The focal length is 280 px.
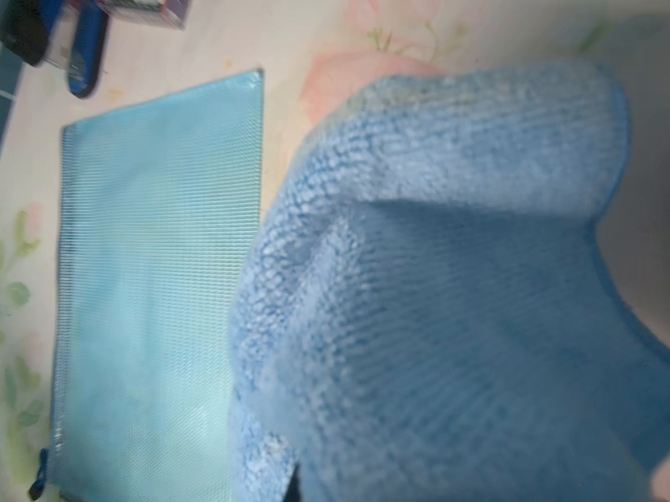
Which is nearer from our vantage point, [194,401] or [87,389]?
[194,401]

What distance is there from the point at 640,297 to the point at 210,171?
27.5 cm

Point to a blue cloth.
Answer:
(447, 304)

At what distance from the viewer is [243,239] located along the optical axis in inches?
8.32

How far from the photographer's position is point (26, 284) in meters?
0.312

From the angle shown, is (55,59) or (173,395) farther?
(55,59)

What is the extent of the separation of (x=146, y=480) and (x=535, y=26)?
0.408 metres

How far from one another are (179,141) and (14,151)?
0.896 ft

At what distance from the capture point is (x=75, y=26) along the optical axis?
0.893ft

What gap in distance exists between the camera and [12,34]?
0.723 feet

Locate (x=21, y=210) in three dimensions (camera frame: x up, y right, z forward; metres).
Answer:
(0.044, -0.365, 0.323)

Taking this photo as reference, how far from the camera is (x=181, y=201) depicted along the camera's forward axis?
9.30 inches

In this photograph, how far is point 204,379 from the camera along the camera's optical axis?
21.7 cm

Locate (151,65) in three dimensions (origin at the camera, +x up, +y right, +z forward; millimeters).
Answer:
(159, -169, 260)

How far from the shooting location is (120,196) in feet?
0.864

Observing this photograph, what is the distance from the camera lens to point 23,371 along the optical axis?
0.996ft

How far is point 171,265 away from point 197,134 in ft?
0.341

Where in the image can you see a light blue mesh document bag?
(156, 283)

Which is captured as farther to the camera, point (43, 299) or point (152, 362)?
point (43, 299)
